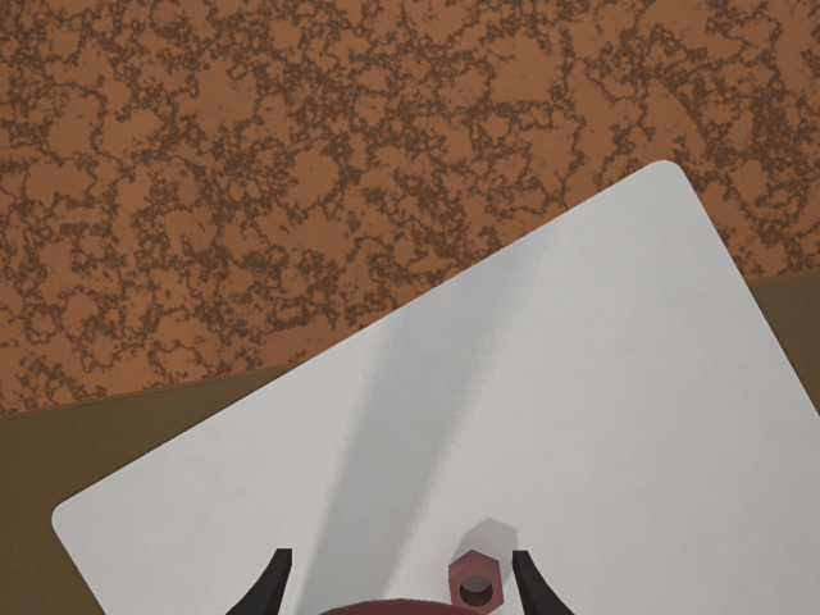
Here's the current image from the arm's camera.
Prompt: Is the tool tip left of the nut?
Response: yep

Prompt: wrist camera vertical offset from the gripper's centerline to the nut
Response: 16.6 centimeters down

Prompt: How far is the surface at (495, 559) displaced vertically from the end effector's aim, in the end effector frame?
Response: 17.0 centimeters down

Prompt: How far does the surface at (208, 396) sit from the gripper fingertips?
Response: about 35.3 centimeters

